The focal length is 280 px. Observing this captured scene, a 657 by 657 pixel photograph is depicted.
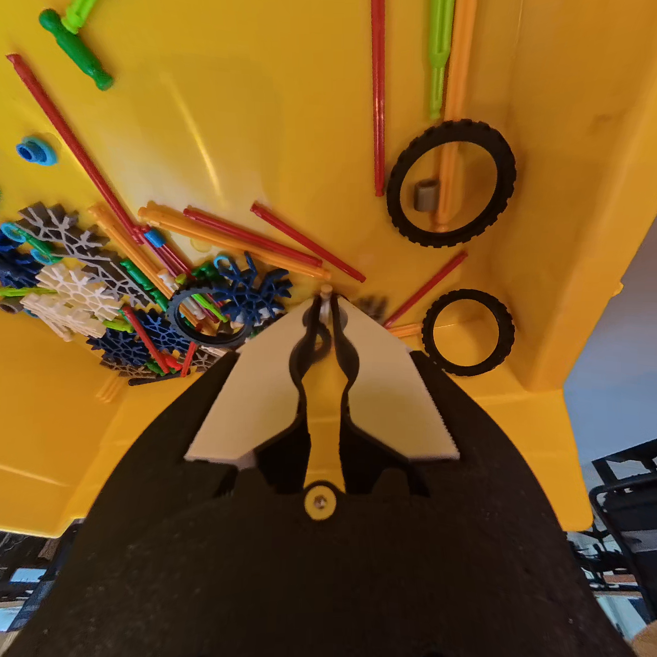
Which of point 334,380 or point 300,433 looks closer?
point 300,433

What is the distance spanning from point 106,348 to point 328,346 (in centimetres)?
14.8

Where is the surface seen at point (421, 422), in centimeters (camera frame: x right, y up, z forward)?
(2.4, -2.5, 7.2)

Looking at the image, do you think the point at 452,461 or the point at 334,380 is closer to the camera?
the point at 452,461

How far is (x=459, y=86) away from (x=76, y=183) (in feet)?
0.481

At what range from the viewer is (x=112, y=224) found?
120 mm

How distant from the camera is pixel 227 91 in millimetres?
91

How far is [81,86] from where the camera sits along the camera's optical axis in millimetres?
91

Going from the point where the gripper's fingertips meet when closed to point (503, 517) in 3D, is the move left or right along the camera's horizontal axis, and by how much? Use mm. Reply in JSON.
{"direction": "right", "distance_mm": 34}

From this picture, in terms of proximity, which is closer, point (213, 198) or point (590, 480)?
point (213, 198)

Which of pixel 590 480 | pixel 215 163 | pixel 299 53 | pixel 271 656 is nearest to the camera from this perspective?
pixel 271 656

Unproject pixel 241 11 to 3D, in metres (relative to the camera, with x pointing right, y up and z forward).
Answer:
(-0.025, 0.090, 0.079)

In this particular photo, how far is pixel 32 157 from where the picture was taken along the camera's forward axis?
100mm

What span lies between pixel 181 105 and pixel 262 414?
0.347ft

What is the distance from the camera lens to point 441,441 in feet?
0.222

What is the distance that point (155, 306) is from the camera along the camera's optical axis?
0.527 feet

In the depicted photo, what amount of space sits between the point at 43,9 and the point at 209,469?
13.5 cm

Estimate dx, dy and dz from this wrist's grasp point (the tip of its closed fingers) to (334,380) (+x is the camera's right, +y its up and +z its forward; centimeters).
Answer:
(0.4, -4.7, 2.1)

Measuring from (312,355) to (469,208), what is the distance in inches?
4.44

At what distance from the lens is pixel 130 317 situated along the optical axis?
0.155 metres

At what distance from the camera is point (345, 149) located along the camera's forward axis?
102 millimetres

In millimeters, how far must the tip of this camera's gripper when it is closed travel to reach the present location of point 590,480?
2426

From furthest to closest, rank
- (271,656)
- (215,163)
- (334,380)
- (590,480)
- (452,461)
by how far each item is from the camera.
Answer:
1. (590,480)
2. (334,380)
3. (215,163)
4. (452,461)
5. (271,656)

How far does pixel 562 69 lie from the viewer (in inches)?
2.78

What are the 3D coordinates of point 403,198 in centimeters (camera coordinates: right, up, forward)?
(3.1, 5.4, 11.5)

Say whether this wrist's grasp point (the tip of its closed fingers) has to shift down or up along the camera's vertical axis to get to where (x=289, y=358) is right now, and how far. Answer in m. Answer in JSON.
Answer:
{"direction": "down", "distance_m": 0.025}

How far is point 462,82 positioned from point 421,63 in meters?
0.014
